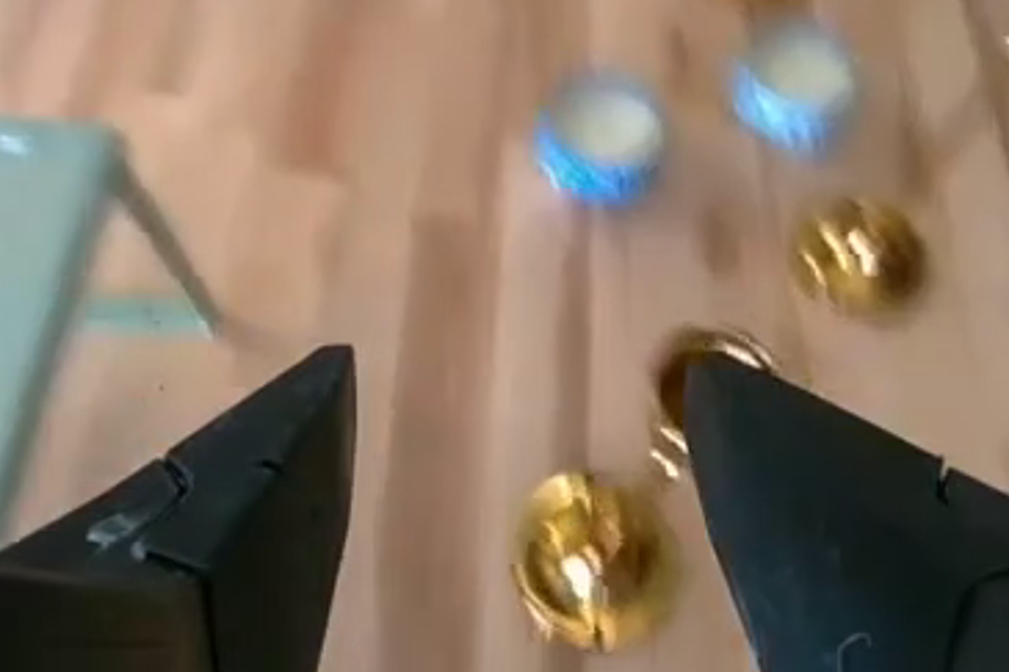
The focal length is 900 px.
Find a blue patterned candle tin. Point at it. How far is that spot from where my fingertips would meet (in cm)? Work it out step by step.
Where the fingertips would meet: pixel (528, 408), depth ≈ 11.0 cm
Blue patterned candle tin: pixel (601, 128), depth ≈ 44.5 cm
Ahead = object depth − fingertip depth = 44.5 − 11.0 = 33.5 cm
Right of the fingertips ≈ 6.7 cm
Down from the fingertips ≈ -8.0 cm
Distance = √(ahead² + right² + down²) = √(33.5² + 6.7² + (-8.0)²) = 35.1 cm
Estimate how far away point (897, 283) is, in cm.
43.0
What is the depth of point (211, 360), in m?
0.415
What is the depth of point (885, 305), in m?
0.426
